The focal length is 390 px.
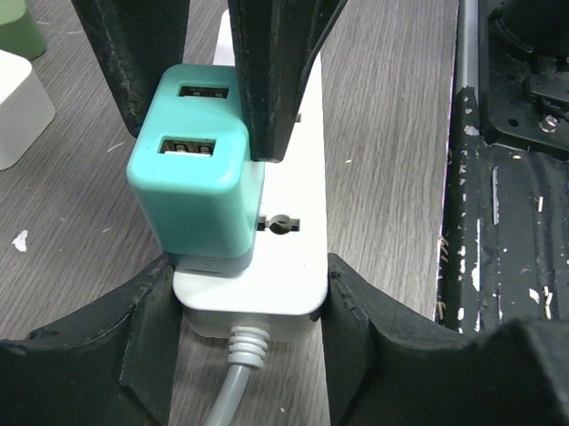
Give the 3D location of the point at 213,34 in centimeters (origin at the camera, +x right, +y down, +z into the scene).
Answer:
(-4.6, -11.7, 25.3)

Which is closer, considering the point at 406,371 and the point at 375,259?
the point at 406,371

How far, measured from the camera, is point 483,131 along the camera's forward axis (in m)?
0.243

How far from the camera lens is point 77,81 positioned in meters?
0.217

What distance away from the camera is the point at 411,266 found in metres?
0.195

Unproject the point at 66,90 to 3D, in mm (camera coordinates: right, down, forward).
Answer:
(-123, -70, 213)

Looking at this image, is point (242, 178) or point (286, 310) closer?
point (242, 178)

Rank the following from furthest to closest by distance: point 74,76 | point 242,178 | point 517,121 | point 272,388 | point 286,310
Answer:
point 517,121 → point 74,76 → point 272,388 → point 286,310 → point 242,178

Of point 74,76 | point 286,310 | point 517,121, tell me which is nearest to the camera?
point 286,310

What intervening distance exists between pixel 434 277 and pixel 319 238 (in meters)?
0.094

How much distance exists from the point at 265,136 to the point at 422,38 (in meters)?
0.242

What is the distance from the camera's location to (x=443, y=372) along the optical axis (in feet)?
0.169

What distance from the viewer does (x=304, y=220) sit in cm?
12.8

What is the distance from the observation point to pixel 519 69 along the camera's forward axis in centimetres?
26.5

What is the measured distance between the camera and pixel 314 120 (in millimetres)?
151

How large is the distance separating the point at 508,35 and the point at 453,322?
199 millimetres

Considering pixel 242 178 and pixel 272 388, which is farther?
pixel 272 388

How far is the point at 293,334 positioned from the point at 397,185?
0.386ft

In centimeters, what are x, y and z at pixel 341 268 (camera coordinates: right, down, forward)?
(1.8, 1.8, 12.5)

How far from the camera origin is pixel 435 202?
215mm

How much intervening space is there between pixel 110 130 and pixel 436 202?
0.180 metres

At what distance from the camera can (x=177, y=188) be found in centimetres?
8.1
